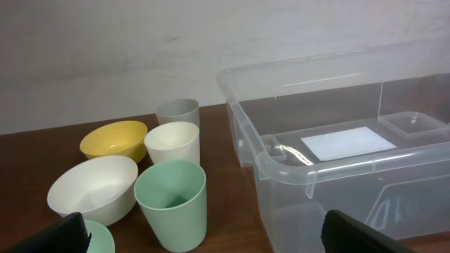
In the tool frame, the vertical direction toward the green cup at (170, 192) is down.
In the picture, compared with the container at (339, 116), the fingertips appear lower.
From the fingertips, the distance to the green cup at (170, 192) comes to 8.3 inches.
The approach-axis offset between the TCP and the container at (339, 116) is 13.9 inches.
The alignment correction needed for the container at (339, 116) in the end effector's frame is 9.5 inches right and 3.6 inches down.
